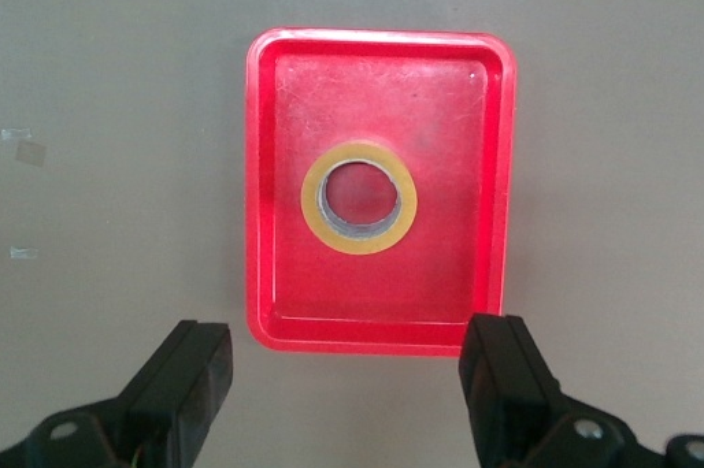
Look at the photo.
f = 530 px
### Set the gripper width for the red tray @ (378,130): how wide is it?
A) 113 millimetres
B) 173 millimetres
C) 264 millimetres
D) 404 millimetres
C

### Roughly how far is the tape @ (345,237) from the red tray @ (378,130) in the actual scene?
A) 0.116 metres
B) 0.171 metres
A

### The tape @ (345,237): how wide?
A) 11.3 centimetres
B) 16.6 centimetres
A

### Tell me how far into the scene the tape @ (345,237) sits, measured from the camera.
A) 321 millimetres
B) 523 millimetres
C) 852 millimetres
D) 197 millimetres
B

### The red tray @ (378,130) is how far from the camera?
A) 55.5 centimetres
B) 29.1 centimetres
A

